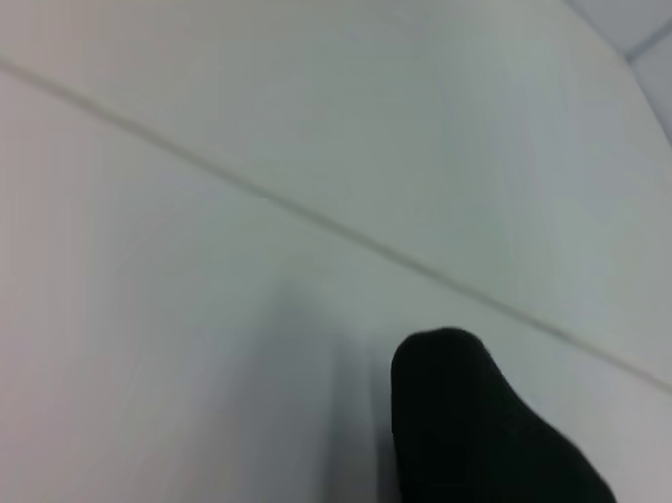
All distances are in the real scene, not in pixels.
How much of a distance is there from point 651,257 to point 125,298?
50.9 cm

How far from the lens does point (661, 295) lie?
1.917ft

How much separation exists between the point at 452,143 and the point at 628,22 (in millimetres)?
620

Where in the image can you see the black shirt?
(492, 465)

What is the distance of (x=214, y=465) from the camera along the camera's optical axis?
0.217m

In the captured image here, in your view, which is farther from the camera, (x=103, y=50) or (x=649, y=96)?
(x=649, y=96)

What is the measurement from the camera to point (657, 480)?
41.4cm

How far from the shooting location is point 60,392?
196 mm

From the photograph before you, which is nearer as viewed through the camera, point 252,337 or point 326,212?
point 252,337

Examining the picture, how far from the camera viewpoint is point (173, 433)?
0.700ft

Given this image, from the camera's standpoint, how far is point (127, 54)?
0.944ft

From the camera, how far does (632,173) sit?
2.330ft

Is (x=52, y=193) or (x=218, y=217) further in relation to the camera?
(x=218, y=217)

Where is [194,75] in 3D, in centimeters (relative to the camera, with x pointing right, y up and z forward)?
(-5.9, 7.3, 31.1)

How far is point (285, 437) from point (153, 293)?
2.48 inches

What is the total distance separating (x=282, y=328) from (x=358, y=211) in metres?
0.094

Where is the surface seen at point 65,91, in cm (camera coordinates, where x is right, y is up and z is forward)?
(-9.1, 5.4, 25.5)

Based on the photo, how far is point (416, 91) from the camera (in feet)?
1.518
